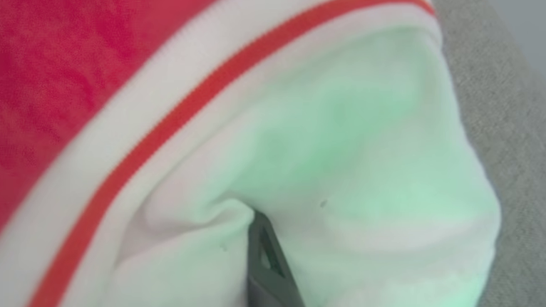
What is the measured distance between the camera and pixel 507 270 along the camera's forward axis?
0.134m

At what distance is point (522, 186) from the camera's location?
0.484 ft

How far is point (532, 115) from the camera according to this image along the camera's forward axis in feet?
0.528

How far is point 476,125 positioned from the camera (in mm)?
144

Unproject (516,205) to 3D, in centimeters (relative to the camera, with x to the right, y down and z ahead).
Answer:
(9.4, 2.0, 14.3)

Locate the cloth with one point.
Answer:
(356, 189)

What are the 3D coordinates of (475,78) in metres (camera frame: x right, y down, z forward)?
(0.081, -0.030, 0.150)

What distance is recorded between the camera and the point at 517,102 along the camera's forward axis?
15.8 centimetres

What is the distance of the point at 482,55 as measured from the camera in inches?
6.10

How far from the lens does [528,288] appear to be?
0.137 m

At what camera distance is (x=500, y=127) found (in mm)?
150
